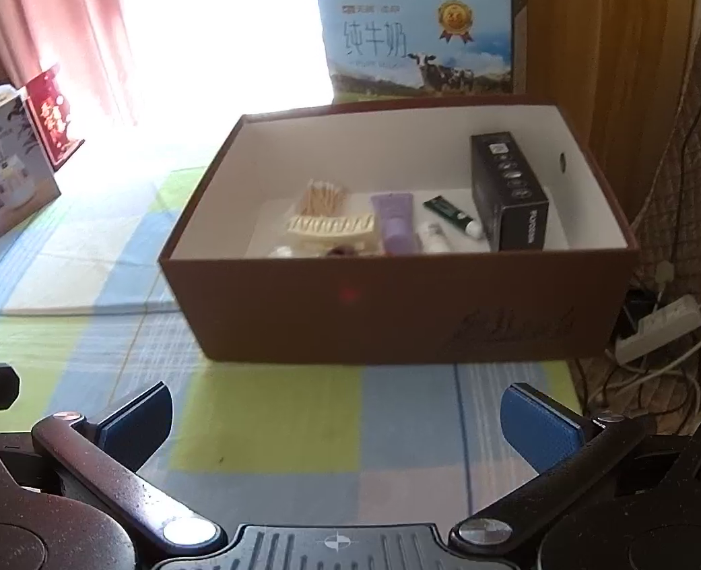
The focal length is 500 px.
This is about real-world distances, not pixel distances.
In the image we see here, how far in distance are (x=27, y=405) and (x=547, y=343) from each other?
1.573 ft

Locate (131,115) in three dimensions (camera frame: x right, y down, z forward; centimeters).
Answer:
(-80.6, -62.1, 166.2)

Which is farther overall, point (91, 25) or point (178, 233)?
point (91, 25)

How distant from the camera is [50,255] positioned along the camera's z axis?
0.591m

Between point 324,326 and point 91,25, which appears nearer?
point 324,326

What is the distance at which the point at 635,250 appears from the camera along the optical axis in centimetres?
30.2

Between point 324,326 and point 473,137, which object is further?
point 473,137

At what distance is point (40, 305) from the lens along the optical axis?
1.707 ft

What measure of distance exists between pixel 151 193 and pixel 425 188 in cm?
37.8

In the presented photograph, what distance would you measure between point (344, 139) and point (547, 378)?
32.8cm

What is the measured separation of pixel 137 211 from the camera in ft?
2.084

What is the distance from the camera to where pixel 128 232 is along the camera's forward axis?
23.73 inches

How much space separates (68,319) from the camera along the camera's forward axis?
501mm

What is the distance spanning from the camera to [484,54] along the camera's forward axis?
0.582 meters

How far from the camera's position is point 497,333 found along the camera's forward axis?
371 mm

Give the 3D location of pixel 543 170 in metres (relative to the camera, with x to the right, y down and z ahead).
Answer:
(0.221, -0.129, 0.538)

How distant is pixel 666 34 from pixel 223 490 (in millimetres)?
970

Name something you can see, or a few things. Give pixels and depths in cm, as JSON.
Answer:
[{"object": "cream hair clip", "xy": [332, 227], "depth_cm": 48.0}, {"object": "black carton", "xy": [510, 200], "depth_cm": 41.8}, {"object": "purple tube", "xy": [396, 220], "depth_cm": 50.2}, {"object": "small white bottle", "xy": [433, 237], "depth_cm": 47.9}]
